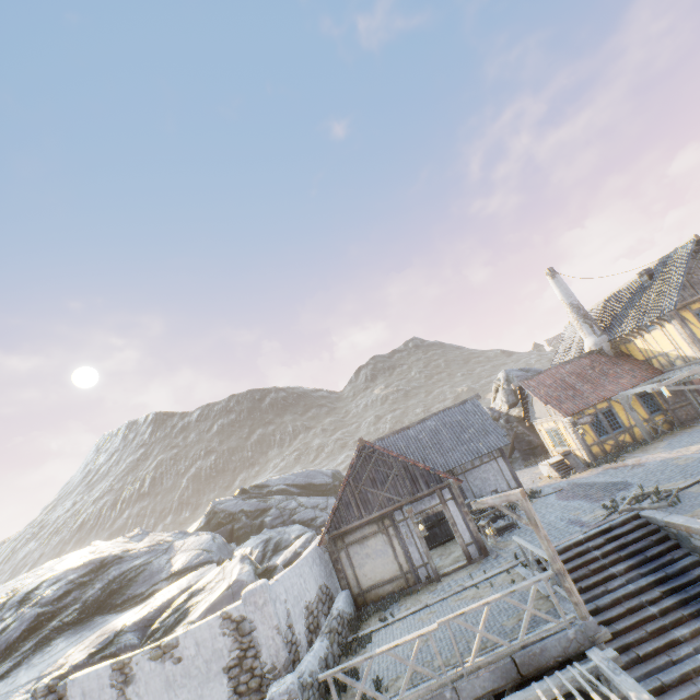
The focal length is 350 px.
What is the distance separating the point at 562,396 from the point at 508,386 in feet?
30.5

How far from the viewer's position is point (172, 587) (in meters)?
17.9

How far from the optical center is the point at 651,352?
20.6m

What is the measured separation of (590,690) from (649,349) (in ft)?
66.7

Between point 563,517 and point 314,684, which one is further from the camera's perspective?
point 563,517

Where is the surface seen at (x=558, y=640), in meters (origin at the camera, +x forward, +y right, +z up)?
(7.87, 4.68, -6.53)

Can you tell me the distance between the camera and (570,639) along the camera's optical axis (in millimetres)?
7855

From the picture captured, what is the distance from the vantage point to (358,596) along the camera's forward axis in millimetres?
13695

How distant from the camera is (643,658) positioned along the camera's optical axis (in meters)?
8.89

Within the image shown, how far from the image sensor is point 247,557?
1669cm

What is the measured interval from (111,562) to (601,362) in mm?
32623

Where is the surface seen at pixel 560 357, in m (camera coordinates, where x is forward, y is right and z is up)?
(29.41, 17.69, -0.60)

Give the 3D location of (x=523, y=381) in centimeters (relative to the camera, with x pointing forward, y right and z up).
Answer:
(2306, 1142, -205)

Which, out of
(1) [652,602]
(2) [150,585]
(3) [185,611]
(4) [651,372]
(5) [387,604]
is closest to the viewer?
(1) [652,602]

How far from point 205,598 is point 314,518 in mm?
14553

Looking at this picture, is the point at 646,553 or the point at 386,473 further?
the point at 386,473

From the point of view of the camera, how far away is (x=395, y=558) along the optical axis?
45.9 feet

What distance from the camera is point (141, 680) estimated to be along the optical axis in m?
9.35

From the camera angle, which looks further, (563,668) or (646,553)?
(646,553)

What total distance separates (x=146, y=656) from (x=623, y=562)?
561 inches

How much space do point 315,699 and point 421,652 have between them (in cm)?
298

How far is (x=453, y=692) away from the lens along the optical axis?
25.4ft

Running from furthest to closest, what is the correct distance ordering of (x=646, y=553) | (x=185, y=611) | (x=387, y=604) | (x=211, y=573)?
(x=211, y=573) → (x=185, y=611) → (x=387, y=604) → (x=646, y=553)
